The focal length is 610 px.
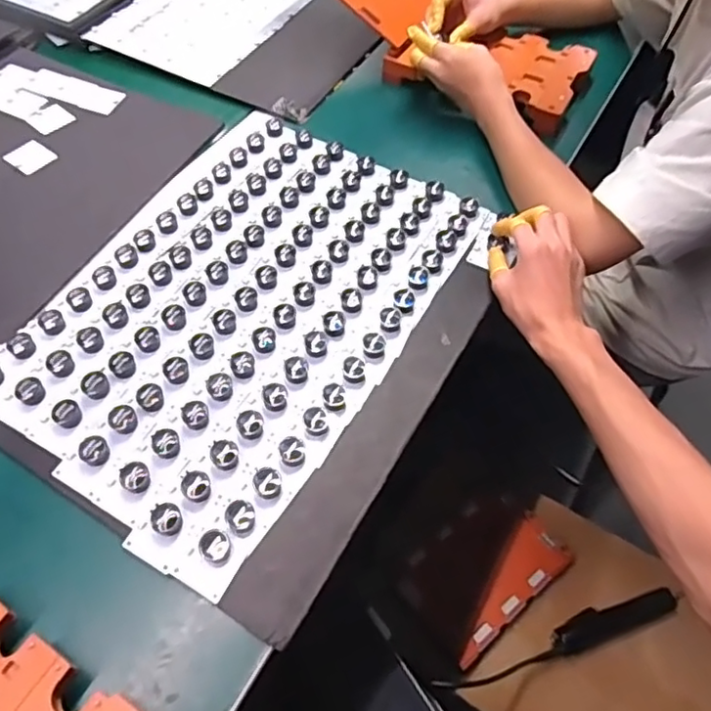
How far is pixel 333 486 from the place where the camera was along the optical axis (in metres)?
0.511

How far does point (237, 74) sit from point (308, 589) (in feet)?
2.180

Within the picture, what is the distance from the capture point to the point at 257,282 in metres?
0.608

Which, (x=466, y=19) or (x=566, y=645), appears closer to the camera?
(x=466, y=19)

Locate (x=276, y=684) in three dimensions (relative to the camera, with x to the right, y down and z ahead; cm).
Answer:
(-10.0, 40.7, 78.5)

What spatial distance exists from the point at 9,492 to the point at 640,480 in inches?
19.58

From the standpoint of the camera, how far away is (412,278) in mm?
615

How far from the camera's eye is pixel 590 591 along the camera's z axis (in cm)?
95.5

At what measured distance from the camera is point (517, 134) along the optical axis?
0.702 metres

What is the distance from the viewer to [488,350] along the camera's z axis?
3.767 ft

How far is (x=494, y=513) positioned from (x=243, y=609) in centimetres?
63.3

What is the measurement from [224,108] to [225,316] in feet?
1.154

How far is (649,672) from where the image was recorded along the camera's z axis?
2.949 ft

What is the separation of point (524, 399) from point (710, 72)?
670mm

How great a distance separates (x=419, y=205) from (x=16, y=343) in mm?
427

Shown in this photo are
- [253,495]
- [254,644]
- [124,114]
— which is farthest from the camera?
[124,114]

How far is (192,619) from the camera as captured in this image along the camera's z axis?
1.489 ft

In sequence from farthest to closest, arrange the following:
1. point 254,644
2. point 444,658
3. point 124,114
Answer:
point 444,658 → point 124,114 → point 254,644

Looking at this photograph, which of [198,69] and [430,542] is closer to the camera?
[198,69]

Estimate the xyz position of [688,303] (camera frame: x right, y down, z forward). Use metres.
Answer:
(0.414, -0.066, 0.777)

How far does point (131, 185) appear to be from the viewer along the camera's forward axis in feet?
2.311

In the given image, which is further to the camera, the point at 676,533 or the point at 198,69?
the point at 198,69

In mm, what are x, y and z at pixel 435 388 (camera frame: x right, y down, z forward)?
(73, 30, 570)
